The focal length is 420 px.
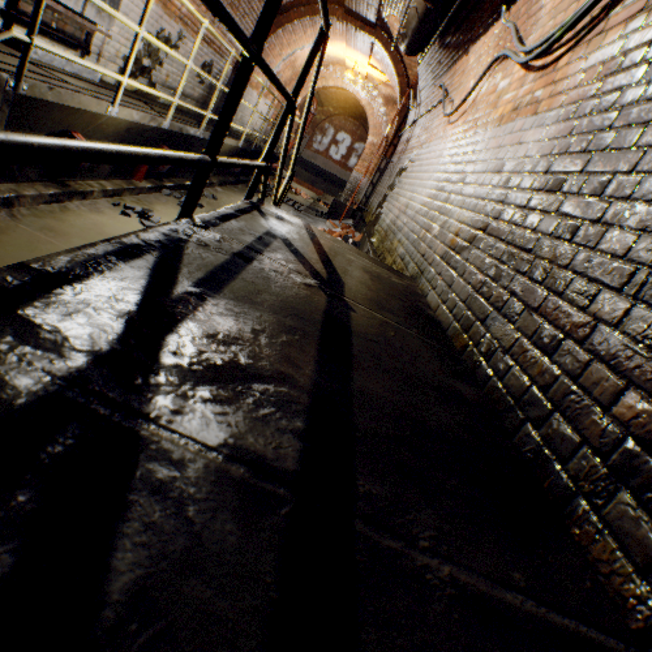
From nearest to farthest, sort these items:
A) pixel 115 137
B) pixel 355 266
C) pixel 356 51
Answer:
pixel 355 266 → pixel 115 137 → pixel 356 51

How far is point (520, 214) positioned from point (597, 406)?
1.21 meters

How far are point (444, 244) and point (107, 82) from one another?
222 inches

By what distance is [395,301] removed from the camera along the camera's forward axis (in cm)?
232

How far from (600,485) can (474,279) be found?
1360 mm

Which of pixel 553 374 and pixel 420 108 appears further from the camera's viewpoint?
pixel 420 108

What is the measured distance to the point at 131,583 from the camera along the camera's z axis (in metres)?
0.48

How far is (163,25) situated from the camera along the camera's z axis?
20.6 feet

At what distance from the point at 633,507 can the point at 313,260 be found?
1.68m

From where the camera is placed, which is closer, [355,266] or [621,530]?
[621,530]

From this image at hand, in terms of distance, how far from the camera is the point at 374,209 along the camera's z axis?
872 centimetres

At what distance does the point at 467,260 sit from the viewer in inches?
95.4

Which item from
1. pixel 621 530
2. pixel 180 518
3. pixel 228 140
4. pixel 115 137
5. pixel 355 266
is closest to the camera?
pixel 180 518

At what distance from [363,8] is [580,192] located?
9661 millimetres

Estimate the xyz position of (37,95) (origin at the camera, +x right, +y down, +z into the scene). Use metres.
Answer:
(-2.17, -1.74, 3.00)

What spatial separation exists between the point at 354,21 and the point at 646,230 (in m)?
11.1

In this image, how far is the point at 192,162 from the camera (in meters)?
1.48

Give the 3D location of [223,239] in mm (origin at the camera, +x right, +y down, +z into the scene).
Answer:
(-440, -377, 1765)

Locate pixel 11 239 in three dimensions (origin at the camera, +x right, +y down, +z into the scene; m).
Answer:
(-2.21, -0.62, 2.88)

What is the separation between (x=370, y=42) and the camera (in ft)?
34.7

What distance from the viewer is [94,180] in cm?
444

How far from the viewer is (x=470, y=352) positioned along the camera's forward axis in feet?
6.23

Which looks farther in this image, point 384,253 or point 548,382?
point 384,253
